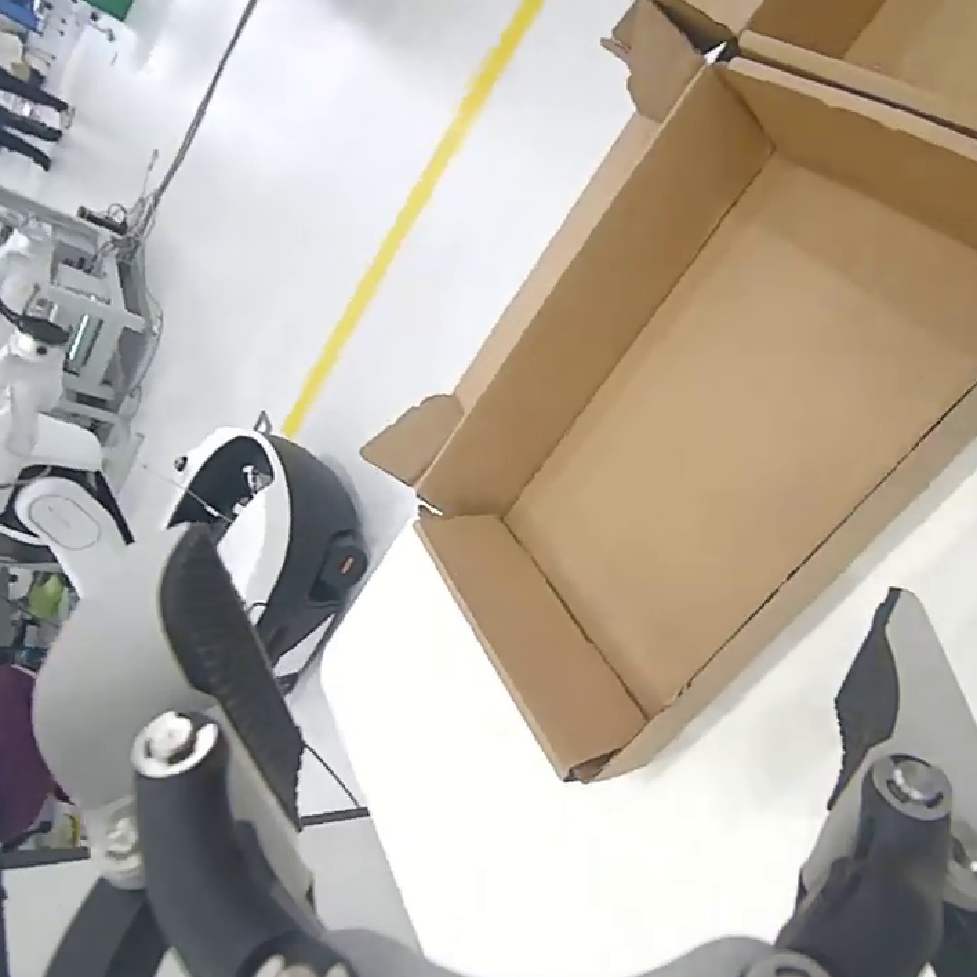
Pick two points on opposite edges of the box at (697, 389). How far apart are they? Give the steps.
Physical span: about 32.5 cm
Edges: (472, 626), (948, 128)
Span in pixels = sqrt((948 - 472)^2 + (626 - 128)^2) = 689 px
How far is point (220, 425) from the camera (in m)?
2.558
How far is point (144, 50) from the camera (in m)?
3.952
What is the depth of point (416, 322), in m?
1.803
